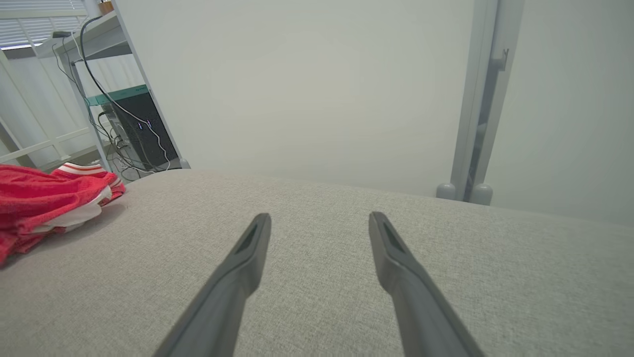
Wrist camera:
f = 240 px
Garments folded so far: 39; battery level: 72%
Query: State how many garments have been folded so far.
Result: 39 garments have been folded so far.
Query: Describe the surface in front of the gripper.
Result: It is a flat, light grey surface with a fine, fabric-like texture.
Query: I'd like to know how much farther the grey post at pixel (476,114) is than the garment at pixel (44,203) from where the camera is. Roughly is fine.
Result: 17 cm
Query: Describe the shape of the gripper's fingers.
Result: They are long and angled, narrowing toward blunt tips.
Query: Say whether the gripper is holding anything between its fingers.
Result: No, there is nothing between the gripper's fingers.
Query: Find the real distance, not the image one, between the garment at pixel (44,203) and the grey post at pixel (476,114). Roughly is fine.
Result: 70 cm
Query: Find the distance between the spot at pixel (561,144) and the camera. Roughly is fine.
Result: 42 cm
